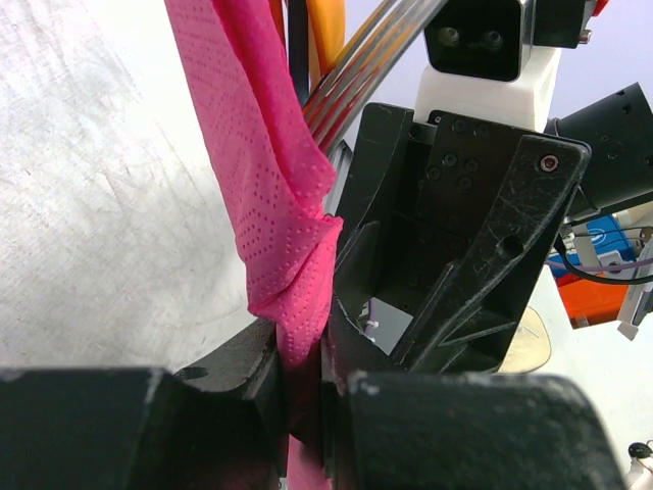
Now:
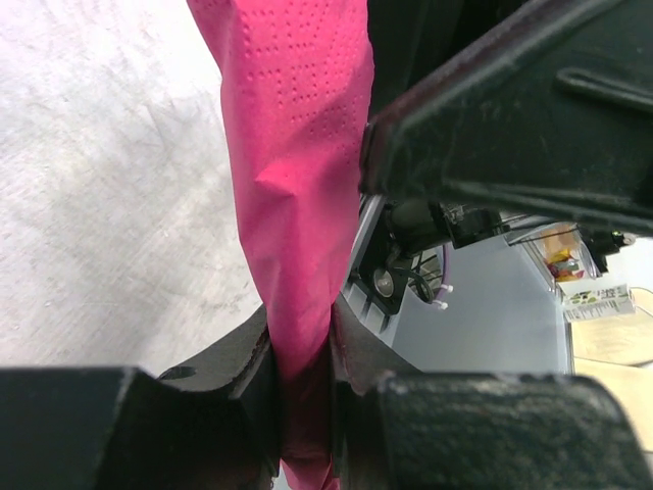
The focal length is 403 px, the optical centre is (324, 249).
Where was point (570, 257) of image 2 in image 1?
hidden
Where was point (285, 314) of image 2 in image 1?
moved
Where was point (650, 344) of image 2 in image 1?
[533, 354]
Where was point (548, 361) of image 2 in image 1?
hidden
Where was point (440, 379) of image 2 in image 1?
on the gripper
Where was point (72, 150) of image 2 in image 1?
[38, 223]
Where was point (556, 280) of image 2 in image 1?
hidden
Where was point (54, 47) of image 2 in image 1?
[15, 121]
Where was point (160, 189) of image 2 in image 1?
[122, 255]
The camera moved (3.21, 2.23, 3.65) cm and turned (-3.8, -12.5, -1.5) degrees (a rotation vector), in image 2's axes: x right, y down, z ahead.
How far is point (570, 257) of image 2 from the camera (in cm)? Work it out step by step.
Match in image 1: hidden, so can't triangulate
Depth by eye ≈ 88.2 cm
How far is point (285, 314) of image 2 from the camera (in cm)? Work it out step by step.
Match in image 1: it moved, so can't triangulate
Depth by eye ≈ 8.8 cm
